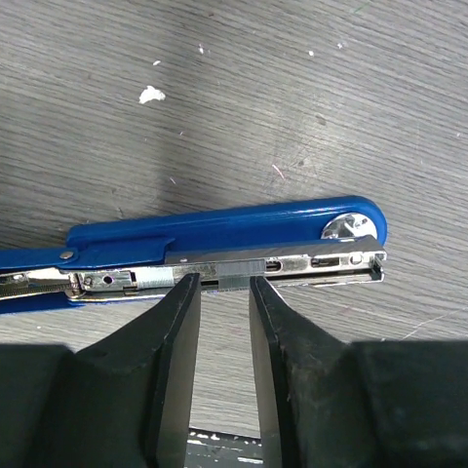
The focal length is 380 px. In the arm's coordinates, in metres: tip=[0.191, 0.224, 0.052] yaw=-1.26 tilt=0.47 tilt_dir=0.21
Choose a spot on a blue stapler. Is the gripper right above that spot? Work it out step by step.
Blue stapler: pixel (316, 243)
Going straight down, the gripper lands at: (222, 265)
Gap right in the picture ~ 0.041 m
Gap up in the picture ~ 0.007 m
Picture right, in the arm's axes = (cos(yaw), sin(yaw)) = (cos(-1.26), sin(-1.26)) = (0.306, -0.952)
Picture up, in the arm's axes = (-sin(yaw), cos(yaw)) = (0.952, 0.306)
Move = gap right * picture right + gap up * picture up = 0.041 * (0.306, -0.952) + 0.007 * (0.952, 0.306) = (0.019, -0.037) m
Target = tip + move = (0.191, 0.224) + (0.019, -0.037) = (0.210, 0.187) m
Length of the move = sqrt(0.019**2 + (-0.037)**2) = 0.042 m
Lined up (within 0.02 m)? 0.042 >= 0.02, so no
